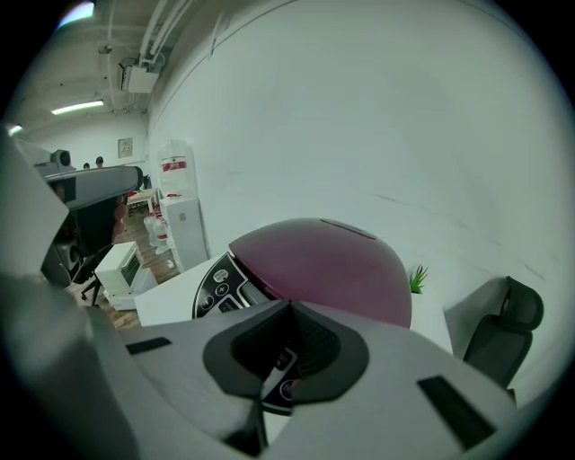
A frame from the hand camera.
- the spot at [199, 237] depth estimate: 110.5 centimetres
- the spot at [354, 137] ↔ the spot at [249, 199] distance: 54.3 centimetres
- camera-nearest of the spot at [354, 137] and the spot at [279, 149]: the spot at [354, 137]
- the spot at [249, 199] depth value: 67.8 centimetres
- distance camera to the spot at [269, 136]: 50.1 centimetres
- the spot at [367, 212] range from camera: 40.3 centimetres
